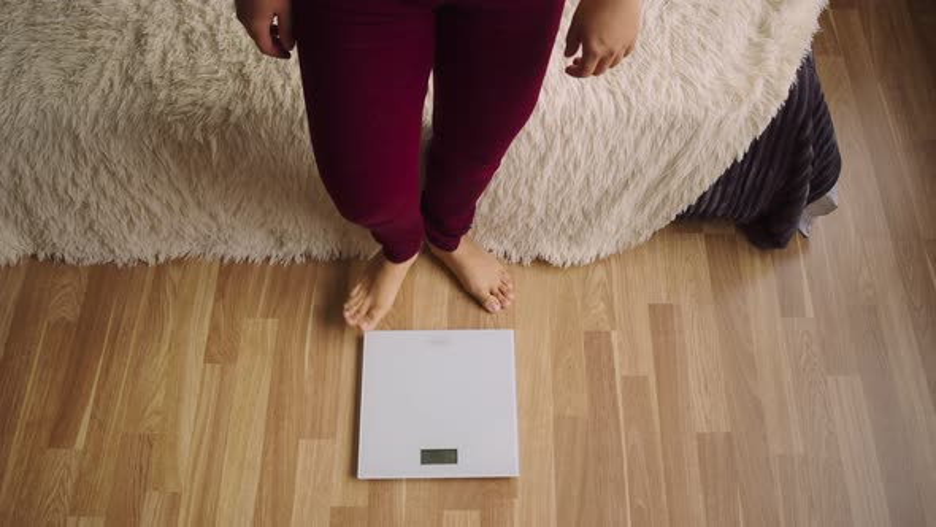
the white bathroom scale, width
Give it in meters.
0.30

Tell me how far into the scene the white bathroom scale sits, measured from the camera. Give it in meters.
2.04

